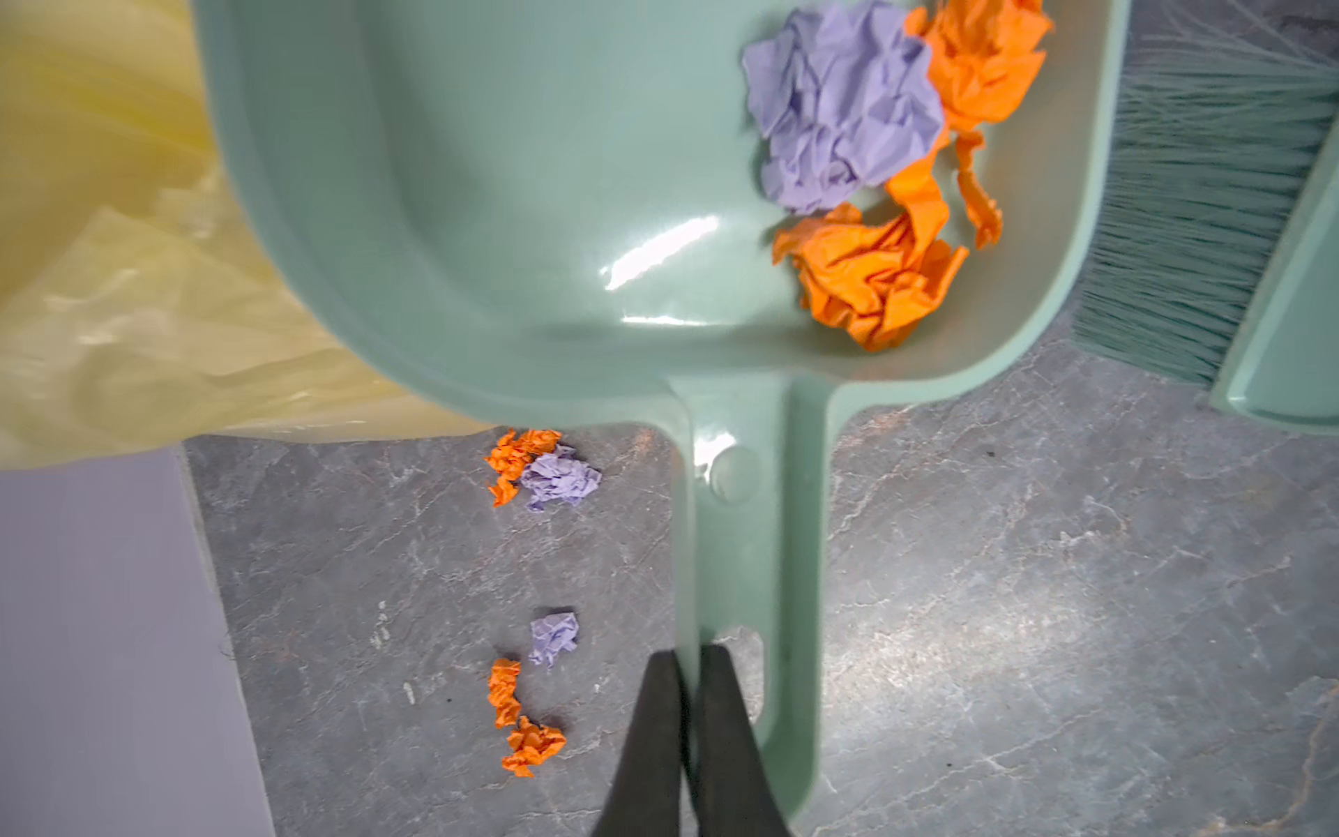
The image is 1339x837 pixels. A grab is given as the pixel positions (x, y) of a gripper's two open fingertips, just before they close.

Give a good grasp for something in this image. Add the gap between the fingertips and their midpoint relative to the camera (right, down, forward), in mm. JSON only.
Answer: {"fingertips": [[482, 691], [538, 682]], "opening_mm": 49, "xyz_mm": [-127, 195, 358]}

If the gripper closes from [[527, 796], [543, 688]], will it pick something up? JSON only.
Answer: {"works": true}

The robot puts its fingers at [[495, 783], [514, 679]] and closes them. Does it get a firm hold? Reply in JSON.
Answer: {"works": false, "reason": "slips"}

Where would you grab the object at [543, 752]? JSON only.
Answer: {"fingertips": [[535, 780], [543, 708]]}

